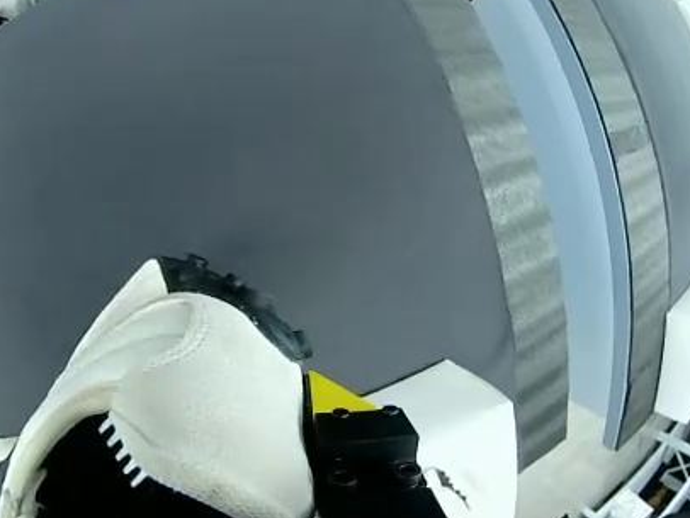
The distance between the lens and the surface at (36, 78) is 29.3 cm.
The actual distance between the surface at (466, 194) and the surface at (458, 172) is close to 3.0 cm.
The front-to-back separation from the surface at (415, 479) back to the surface at (434, 248) is 36.5 cm.
The distance from the surface at (284, 167) to the surface at (415, 479) is 36.0 cm.
